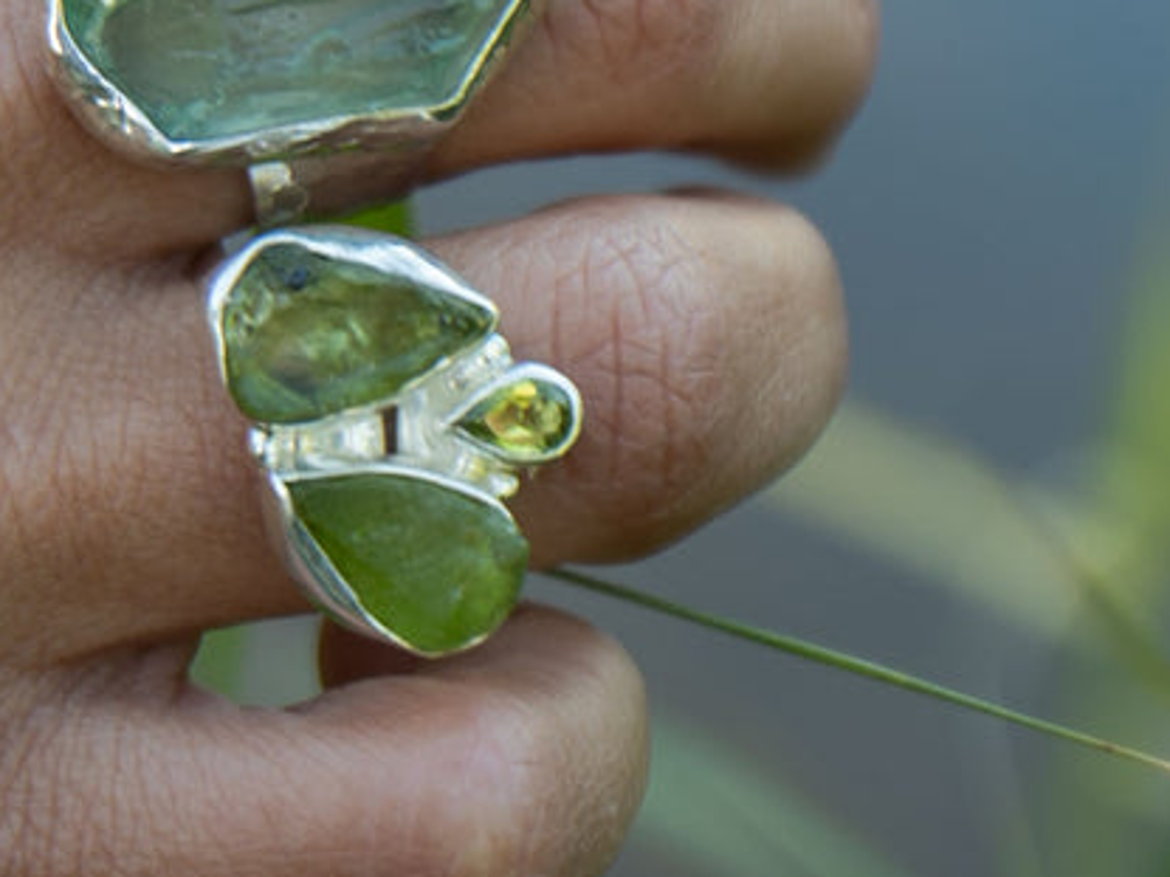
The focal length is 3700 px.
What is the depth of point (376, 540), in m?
0.21
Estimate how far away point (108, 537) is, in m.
0.21
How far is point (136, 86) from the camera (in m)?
0.20
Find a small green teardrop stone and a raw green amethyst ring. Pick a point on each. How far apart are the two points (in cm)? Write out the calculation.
Small green teardrop stone: pixel (339, 325), depth ≈ 20.5 cm
Raw green amethyst ring: pixel (317, 1), depth ≈ 20.6 cm
Gap across the image ≈ 1.8 cm
Depth gap = 20.6 - 20.5 = 0.1 cm
Distance = √(gap across the image² + depth gap²) = √(1.8² + 0.1²) = 1.8 cm
